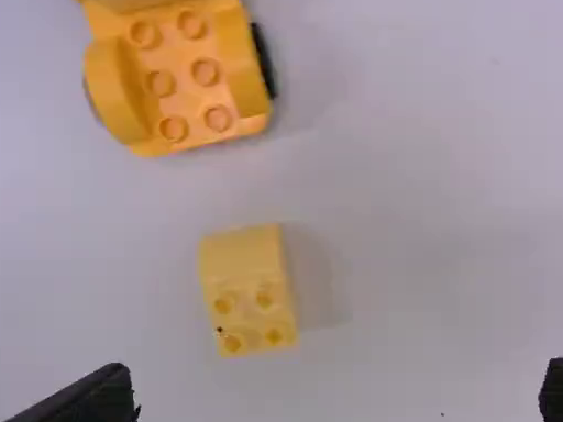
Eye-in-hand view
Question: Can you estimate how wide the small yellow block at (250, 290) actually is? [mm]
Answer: 32 mm.

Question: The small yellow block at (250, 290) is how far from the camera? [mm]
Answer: 160 mm.

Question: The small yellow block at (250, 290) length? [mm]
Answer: 48 mm.

